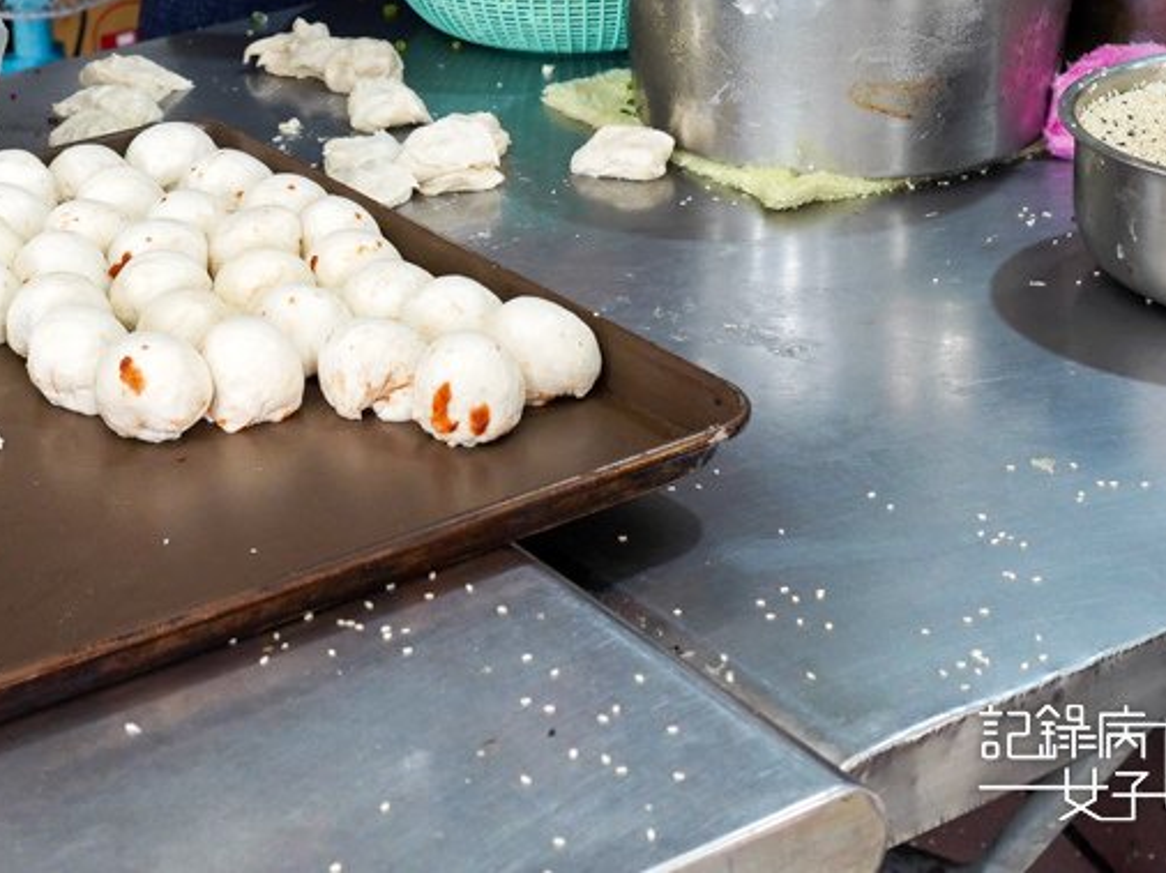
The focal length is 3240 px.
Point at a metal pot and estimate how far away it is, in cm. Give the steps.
Position in the image: (835, 47)
Edges: (632, 14), (1051, 79)
Apparent span = √((1051 - 632)² + (79 - 14)²) = 424 px
Actual span ≈ 24.5 cm
Depth = focal length × actual span / apparent span = 3240 × 24.5 / 424 = 187.2 cm
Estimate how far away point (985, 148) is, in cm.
189.5
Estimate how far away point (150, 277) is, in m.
1.706
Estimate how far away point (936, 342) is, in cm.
171.3
